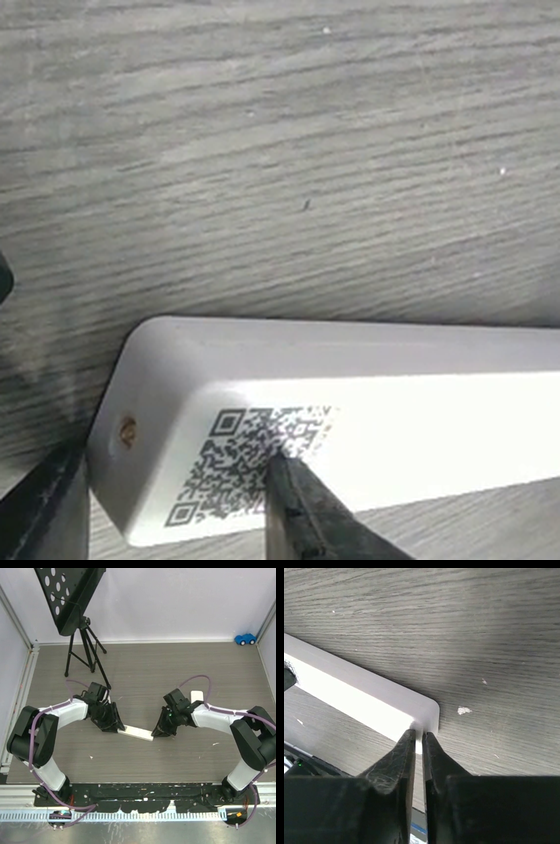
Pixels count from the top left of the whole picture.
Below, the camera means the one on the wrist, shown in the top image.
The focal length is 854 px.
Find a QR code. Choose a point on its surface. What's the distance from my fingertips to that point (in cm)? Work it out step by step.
Where the fingertips would meet: at (169, 466), depth ~ 14.9 cm
QR code: at (249, 458), depth ~ 14.0 cm
Ahead = object depth - fingertip depth = 14.0 - 14.9 = -0.9 cm
Right of the fingertips ~ 1.3 cm
Down from the fingertips ~ -0.2 cm
Straight-line distance = sqrt(ahead**2 + right**2 + down**2) = sqrt((-0.9)**2 + 1.3**2 + (-0.2)**2) = 1.6 cm
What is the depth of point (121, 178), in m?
0.118
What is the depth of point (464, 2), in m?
0.131
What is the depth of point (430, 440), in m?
0.167
